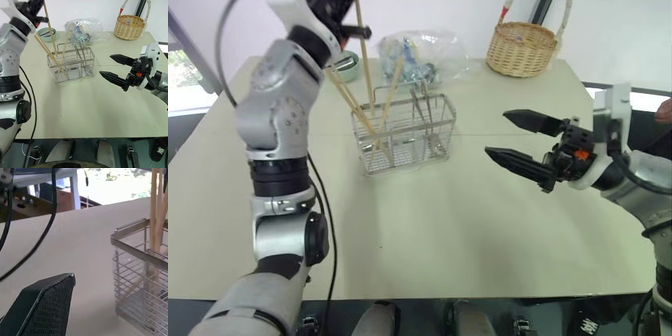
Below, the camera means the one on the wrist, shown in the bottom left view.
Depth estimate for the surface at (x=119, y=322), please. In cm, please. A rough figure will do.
38

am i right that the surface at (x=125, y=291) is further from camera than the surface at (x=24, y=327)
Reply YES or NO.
YES.

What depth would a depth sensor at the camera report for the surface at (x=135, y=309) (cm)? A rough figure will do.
38

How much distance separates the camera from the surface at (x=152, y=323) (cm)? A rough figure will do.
35

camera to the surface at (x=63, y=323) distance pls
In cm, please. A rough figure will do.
9

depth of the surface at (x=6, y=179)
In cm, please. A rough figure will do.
28

